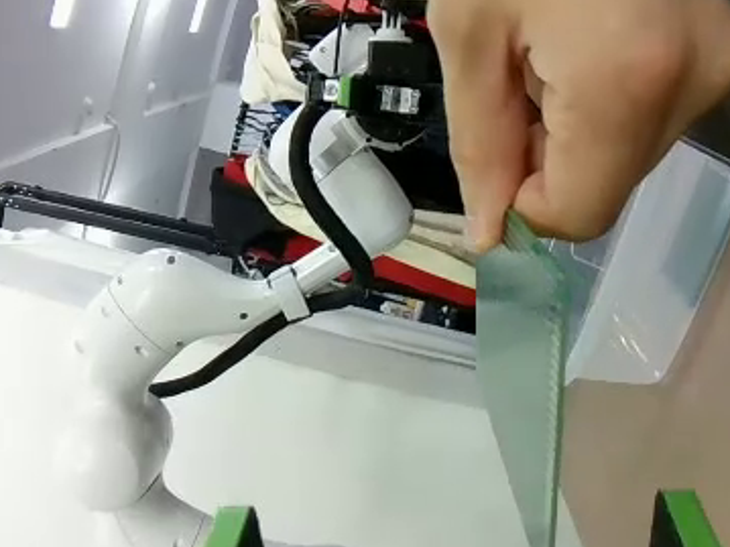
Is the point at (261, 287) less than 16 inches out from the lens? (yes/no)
no
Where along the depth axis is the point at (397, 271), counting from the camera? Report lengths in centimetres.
203.8 centimetres
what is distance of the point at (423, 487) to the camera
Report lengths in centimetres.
193.3 centimetres
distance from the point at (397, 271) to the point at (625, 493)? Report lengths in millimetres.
1439 millimetres
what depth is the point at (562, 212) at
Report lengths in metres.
0.208 metres
